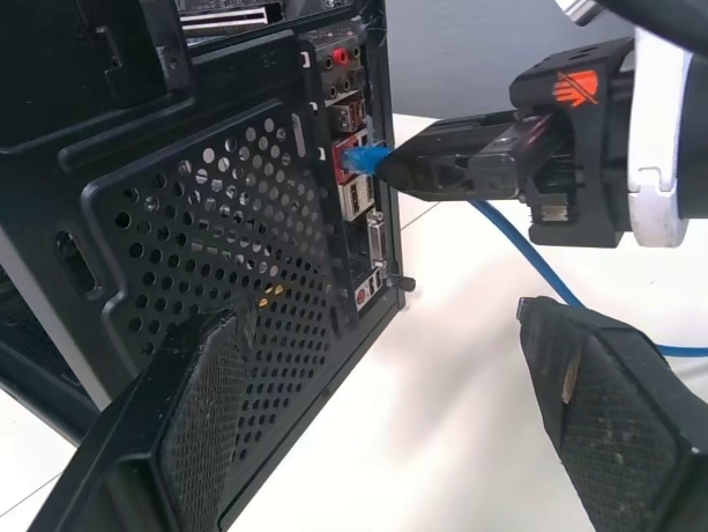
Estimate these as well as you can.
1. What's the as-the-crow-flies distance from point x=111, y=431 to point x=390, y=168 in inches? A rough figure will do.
about 6 inches
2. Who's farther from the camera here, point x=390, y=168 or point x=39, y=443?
point x=39, y=443
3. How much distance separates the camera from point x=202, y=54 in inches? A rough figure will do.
about 6 inches
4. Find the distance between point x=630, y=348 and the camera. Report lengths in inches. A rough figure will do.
about 3 inches
